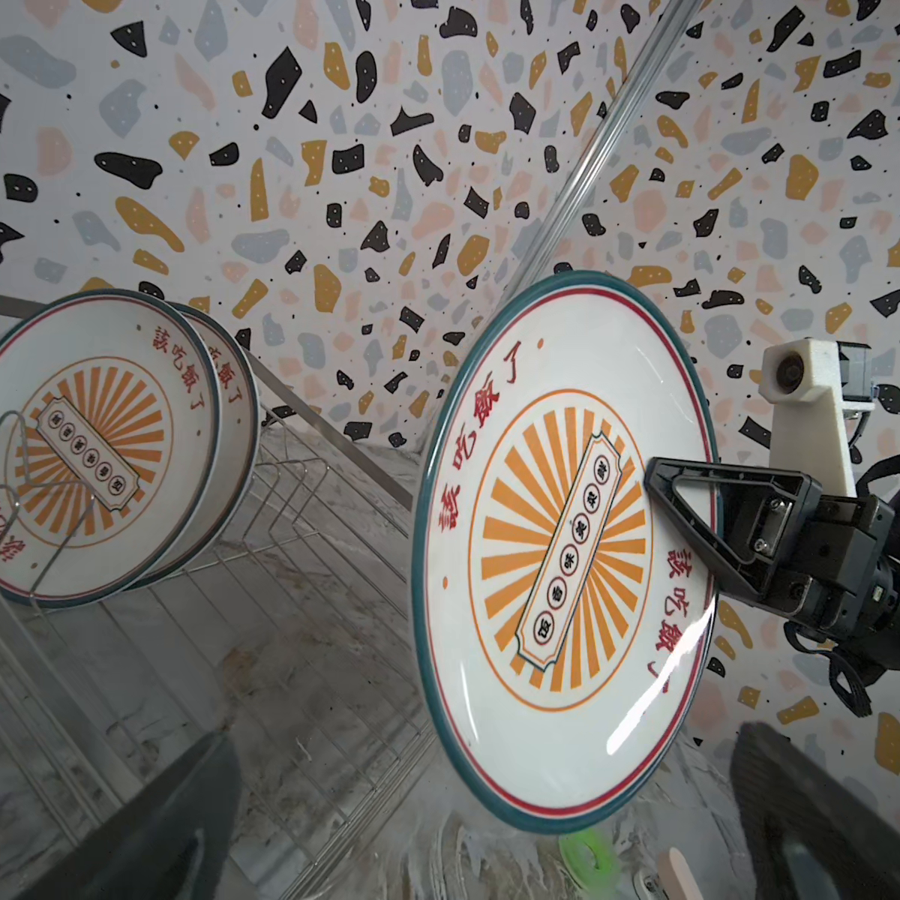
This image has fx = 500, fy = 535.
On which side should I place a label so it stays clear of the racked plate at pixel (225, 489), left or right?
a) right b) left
a
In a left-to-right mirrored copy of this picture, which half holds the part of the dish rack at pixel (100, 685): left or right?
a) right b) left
a
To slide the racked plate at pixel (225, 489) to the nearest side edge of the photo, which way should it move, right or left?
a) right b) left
b
